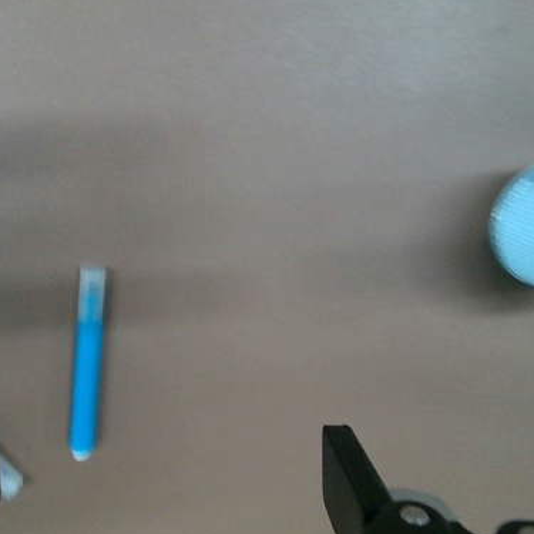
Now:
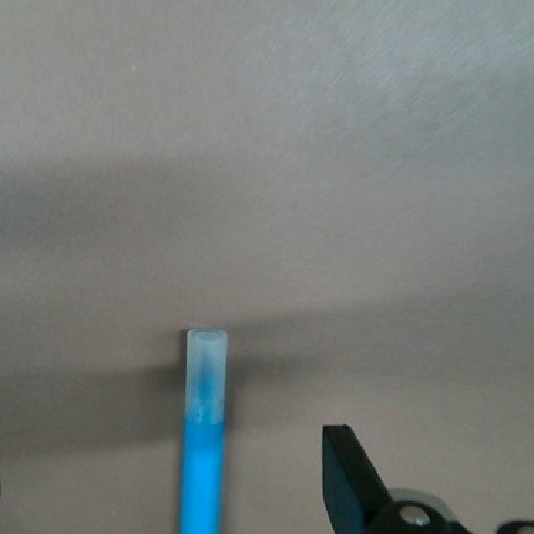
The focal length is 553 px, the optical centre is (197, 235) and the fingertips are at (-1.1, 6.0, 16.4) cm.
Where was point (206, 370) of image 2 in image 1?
[92, 291]
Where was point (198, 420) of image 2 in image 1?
[85, 321]
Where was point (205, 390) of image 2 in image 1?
[91, 303]
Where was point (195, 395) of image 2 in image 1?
[84, 305]
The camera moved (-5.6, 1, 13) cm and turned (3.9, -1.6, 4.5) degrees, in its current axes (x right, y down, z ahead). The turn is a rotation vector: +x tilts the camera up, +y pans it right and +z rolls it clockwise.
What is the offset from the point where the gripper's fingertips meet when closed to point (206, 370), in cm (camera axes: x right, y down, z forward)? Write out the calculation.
Match in image 1: (92, 291)
Lens distortion: small
Corrected for the turn = (92, 291) rotated by (-3.9, 1.6, -4.5) degrees = (113, 336)
Disparity in x = 113 - 206 = -93 px
Pixels from centre = 113 - 197 = -84 px
Depth = (focal length × move right - pixels from centre × move ahead) / disparity = (553 × (-5.6) - (-84) × 13) / (-93) = (-3096.8 - (-1092)) / (-93) = -2004.8 / (-93) = 21.6 cm
Right of the camera = (x - centre x) × depth / focal length = (206 - 197) × 21.6 / 553 = 0.4 cm
Down from the camera = (y - centre y) × depth / focal length = (370 - 235) × 21.6 / 553 = 5.3 cm
Offset = (right, down, depth) - fingertips = (0.4, 5.3, 21.6) - (-1.1, 6.0, 16.4) = (1.5, -0.7, 5.2) cm
Between the fingers? no
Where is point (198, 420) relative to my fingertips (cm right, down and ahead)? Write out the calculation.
Match in image 1: (85, 321)
Lens distortion: small
Corrected for the turn = (85, 321) rotated by (-3.9, 1.6, -4.5) degrees = (108, 367)
Disparity in x = 108 - 198 = -90 px
Pixels from centre = 108 - 197 = -89 px
Depth = (focal length × move right - pixels from centre × move ahead) / disparity = (553 × (-5.6) - (-89) × 13) / (-90) = (-3096.8 - (-1157)) / (-90) = -1939.8 / (-90) = 21.6 cm
Right of the camera = (x - centre x) × depth / focal length = (198 - 197) × 21.6 / 553 = 0.0 cm
Down from the camera = (y - centre y) × depth / focal length = (420 - 235) × 21.6 / 553 = 7.2 cm
Offset = (right, down, depth) - fingertips = (0.0, 7.2, 21.6) - (-1.1, 6.0, 16.4) = (1.1, 1.2, 5.2) cm
Between the fingers? no
